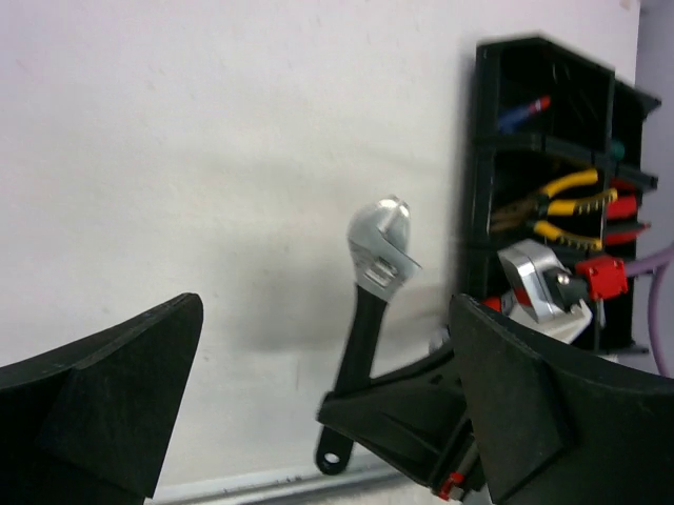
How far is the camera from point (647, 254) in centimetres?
69.0

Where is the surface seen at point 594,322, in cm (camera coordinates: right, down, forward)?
(31.1, 7.9, 49.8)

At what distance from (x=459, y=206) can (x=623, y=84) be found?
0.939 feet

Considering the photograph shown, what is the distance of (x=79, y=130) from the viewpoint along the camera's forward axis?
311mm

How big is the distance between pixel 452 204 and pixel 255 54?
10.68 inches

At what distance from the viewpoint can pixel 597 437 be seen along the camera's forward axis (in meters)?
0.064

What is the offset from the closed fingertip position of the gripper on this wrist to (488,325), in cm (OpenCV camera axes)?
(4.6, 0.2, -4.0)

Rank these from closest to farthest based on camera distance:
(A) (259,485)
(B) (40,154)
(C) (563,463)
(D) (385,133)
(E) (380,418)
(C) (563,463) → (E) (380,418) → (B) (40,154) → (A) (259,485) → (D) (385,133)

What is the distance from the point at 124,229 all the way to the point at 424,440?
27.1cm

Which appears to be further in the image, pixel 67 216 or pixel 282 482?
pixel 282 482

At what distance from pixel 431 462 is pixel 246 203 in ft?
0.839

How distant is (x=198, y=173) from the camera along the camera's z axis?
1.158ft

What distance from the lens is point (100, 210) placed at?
0.318 metres

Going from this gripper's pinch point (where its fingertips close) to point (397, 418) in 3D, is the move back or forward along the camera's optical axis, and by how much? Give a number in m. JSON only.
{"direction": "forward", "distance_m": 0.103}

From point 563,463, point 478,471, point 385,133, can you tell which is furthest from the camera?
point 385,133

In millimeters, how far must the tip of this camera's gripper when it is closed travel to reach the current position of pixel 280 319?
249

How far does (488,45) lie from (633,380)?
49.3 cm

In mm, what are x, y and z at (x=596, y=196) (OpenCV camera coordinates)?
(306, -74, 485)

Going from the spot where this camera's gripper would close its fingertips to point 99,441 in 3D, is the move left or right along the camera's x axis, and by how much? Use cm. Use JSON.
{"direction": "left", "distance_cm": 4.6}

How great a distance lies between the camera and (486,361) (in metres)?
0.112

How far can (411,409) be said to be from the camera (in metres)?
0.249

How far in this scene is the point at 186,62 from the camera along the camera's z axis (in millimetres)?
347

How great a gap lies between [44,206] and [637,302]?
0.830m

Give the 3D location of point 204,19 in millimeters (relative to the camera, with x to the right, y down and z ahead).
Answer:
(-117, -207, 353)

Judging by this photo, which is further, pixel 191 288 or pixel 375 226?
pixel 191 288

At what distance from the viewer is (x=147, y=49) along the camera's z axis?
332 millimetres

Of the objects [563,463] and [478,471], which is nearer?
[563,463]
